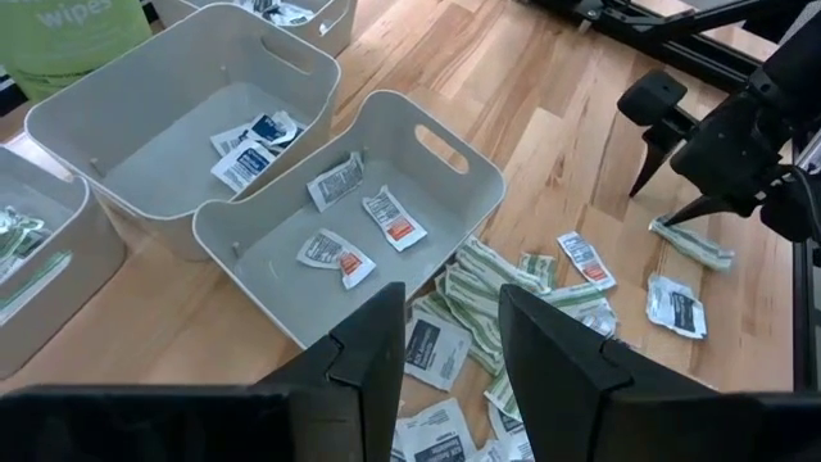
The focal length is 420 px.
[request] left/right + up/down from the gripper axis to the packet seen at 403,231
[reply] Left by 2.0 centimetres, down by 6.7 centimetres.
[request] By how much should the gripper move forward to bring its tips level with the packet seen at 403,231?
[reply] 24.7 centimetres.
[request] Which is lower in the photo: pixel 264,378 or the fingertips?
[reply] Pixel 264,378.
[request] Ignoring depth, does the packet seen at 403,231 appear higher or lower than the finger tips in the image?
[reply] Higher.
